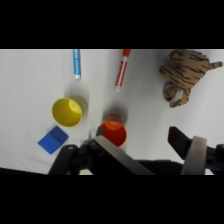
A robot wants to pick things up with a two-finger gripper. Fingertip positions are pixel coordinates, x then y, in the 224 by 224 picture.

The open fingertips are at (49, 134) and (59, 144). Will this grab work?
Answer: No

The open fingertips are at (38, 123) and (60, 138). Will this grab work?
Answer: No

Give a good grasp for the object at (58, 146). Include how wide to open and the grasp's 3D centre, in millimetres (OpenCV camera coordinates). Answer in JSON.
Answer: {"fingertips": [[46, 131], [62, 146]], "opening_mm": 74, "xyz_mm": [-192, 86, 404]}

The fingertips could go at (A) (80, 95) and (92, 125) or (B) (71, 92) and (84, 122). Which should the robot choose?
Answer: B

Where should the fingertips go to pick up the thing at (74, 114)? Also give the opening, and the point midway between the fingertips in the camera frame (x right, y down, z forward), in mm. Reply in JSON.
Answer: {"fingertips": [[59, 96], [81, 122]], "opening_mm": 90, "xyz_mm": [-114, -9, 332]}

